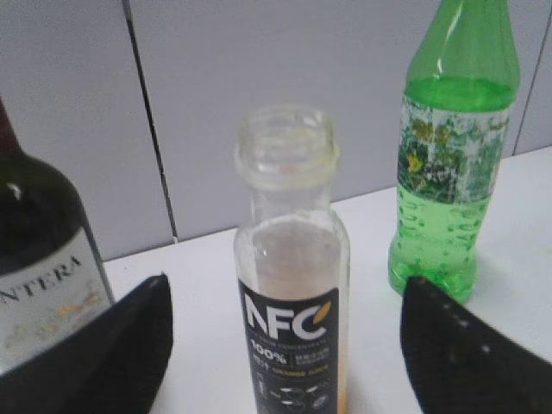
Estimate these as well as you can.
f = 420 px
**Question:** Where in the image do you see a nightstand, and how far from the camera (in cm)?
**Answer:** Not found

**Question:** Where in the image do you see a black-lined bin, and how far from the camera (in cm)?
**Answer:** Not in this picture

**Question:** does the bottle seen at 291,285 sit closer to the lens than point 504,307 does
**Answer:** Yes

